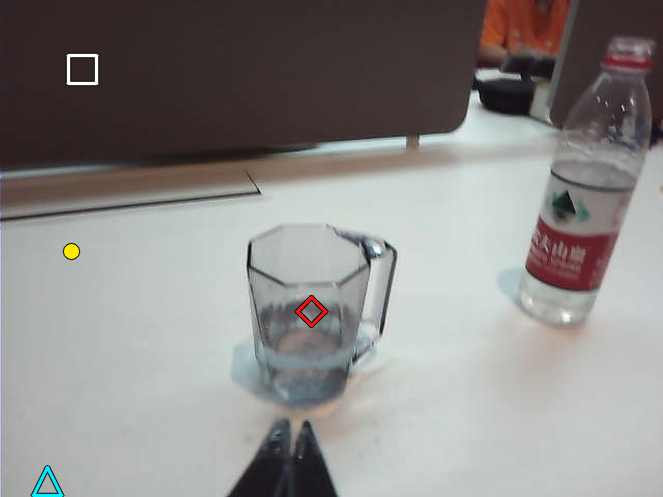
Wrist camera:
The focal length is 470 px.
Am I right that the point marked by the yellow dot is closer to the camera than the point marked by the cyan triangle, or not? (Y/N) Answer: N.
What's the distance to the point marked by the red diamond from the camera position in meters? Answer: 0.277 m.
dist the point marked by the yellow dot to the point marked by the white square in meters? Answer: 0.254 m.
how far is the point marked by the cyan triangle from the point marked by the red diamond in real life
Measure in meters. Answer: 0.177 m.
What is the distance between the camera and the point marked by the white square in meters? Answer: 0.588 m.
